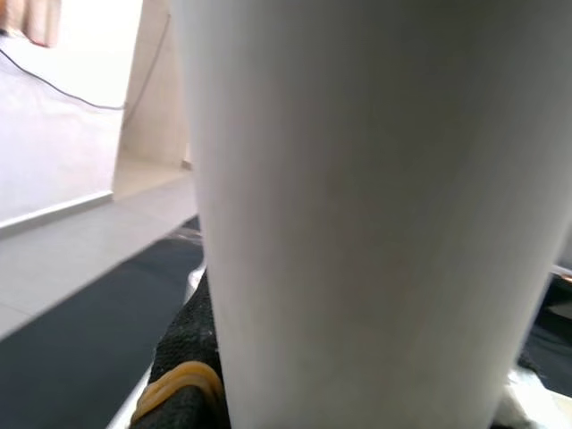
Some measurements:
Question: At what distance from the camera does the spot at (219, 218) appear in centimeters? Number only.
Answer: 6.2

Question: Estimate the distance between the camera and the spot at (326, 388). I need it in centimeters. Number only.
Answer: 6.4

Question: How far is the spot at (277, 211) from where the picture was taken in centimeters? Number only.
Answer: 5.8

Question: Would you say the spot at (412, 273) sits under 4 cm away from the camera? Write 1 for yes and 0 for no.
Answer: 0

Question: Tell me if the spot at (300, 95) is beyond 3 cm from the camera. Write 1 for yes and 0 for no.
Answer: 1

